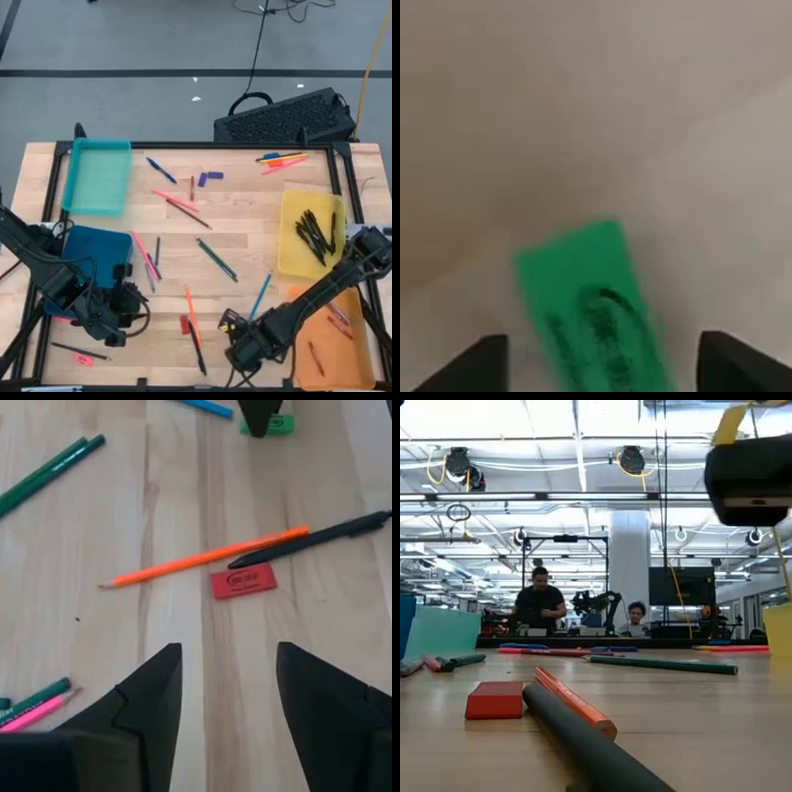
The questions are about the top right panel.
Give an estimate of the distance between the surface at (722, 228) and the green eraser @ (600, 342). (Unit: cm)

about 3.1 cm

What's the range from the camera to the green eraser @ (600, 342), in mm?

about 108 mm

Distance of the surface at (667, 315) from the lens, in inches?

about 4.4 in

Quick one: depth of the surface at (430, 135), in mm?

about 99 mm

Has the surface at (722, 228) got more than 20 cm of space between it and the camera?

nope

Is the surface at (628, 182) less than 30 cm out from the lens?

yep

